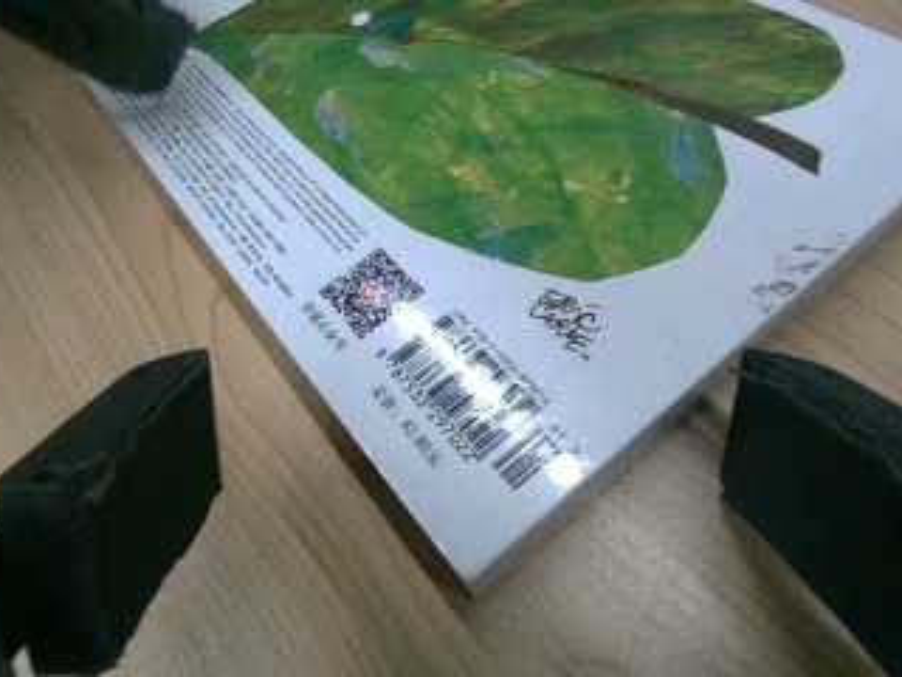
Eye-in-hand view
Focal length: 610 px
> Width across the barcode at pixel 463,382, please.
0.6 in.
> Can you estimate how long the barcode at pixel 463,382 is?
1.0 in.
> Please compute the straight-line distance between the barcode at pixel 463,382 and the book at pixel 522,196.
1.4 in.
